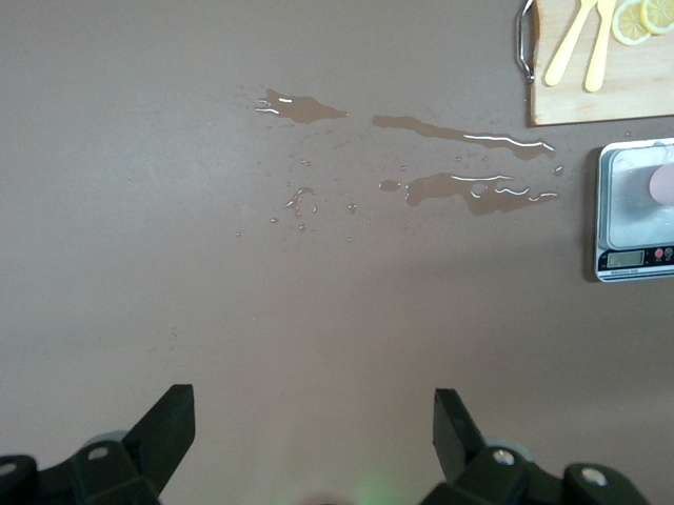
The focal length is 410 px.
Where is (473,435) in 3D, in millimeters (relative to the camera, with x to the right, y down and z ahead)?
(38, 51, 117)

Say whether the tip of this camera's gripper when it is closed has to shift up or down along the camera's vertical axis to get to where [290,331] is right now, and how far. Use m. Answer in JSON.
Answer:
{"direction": "down", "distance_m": 0.055}

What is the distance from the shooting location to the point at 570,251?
2.046ft

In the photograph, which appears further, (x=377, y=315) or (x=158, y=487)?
(x=377, y=315)

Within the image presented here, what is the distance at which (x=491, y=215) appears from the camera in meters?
0.610

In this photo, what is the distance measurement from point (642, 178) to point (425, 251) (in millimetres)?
315

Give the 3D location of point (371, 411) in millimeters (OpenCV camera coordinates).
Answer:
(51, 255, 670)

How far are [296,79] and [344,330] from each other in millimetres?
378

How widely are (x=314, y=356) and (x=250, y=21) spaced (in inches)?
19.50

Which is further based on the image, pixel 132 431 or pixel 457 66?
pixel 457 66

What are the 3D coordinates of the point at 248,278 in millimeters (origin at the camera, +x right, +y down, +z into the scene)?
(-141, 33, 623)

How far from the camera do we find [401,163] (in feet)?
1.945

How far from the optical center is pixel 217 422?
0.670m

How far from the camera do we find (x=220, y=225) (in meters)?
0.606

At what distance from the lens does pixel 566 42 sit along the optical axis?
21.44 inches

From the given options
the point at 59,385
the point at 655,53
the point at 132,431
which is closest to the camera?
the point at 132,431

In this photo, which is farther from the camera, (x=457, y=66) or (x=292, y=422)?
(x=292, y=422)

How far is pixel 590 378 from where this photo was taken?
2.185ft

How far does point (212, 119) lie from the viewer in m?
0.576

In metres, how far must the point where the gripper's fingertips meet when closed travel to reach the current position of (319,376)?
0.509

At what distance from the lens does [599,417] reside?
0.680m

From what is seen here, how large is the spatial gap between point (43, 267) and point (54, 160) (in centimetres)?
16.2

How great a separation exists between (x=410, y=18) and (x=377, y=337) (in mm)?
464

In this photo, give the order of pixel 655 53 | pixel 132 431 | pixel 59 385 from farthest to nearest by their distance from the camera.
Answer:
pixel 59 385
pixel 655 53
pixel 132 431

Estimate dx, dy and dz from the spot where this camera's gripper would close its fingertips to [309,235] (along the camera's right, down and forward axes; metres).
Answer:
(-0.036, -0.095, 0.447)

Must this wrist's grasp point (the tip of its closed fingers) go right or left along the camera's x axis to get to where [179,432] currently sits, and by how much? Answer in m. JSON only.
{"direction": "left", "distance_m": 0.044}

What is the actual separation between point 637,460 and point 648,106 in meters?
0.581
